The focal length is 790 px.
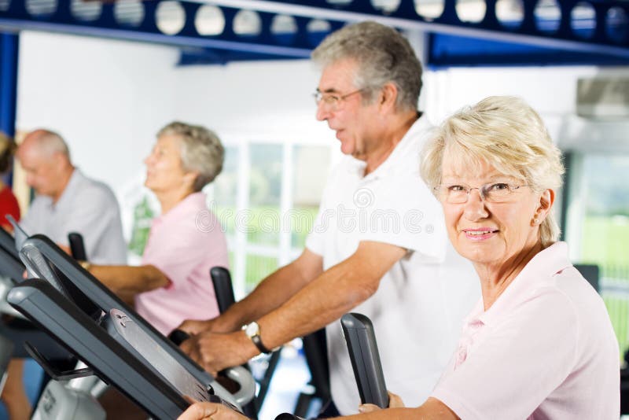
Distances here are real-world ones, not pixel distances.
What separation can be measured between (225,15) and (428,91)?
265 cm

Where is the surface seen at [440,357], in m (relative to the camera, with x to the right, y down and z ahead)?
(0.36, 0.42, 2.24)

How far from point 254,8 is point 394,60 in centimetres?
183

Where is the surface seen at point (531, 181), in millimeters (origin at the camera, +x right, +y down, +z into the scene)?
(381, -50, 1385)

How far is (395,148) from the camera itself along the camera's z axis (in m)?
2.27

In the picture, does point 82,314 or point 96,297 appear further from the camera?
point 96,297

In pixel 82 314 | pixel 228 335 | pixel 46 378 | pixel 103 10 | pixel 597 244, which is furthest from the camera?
pixel 597 244

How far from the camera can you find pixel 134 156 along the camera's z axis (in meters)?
11.0

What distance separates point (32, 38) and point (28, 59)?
0.38 meters

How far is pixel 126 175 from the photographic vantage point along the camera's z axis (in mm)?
10953

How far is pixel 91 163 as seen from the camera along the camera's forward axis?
10.7 metres

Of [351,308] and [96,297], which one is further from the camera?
[351,308]

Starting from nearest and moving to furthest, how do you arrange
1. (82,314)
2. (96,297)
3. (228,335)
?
1. (82,314)
2. (96,297)
3. (228,335)

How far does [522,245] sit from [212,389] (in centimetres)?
67

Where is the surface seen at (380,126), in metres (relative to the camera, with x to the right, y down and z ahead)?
(0.19, -0.25, 2.31)

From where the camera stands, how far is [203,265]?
2.93m

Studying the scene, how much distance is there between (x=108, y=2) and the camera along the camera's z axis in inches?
175

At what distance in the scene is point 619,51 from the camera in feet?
16.0

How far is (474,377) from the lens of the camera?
1.24m

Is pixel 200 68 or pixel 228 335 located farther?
pixel 200 68

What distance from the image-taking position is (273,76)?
30.8 ft

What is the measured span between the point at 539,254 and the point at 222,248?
5.83 feet

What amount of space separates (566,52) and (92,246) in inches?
173
